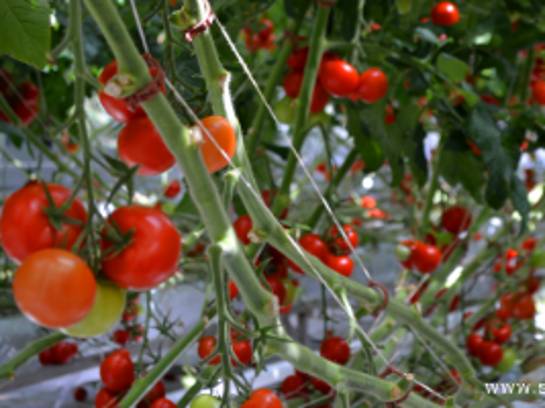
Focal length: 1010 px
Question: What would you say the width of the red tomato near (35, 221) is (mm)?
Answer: It measures about 62 mm.

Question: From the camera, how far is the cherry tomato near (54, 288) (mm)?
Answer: Approximately 676 mm.

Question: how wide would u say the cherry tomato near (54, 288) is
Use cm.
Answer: About 5.5 cm across.

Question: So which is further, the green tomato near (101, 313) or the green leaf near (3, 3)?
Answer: The green leaf is further away.

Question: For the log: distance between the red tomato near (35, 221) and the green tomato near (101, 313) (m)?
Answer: My estimate is 0.083 m.

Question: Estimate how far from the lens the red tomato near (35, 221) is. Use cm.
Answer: About 72.0 cm from the camera.

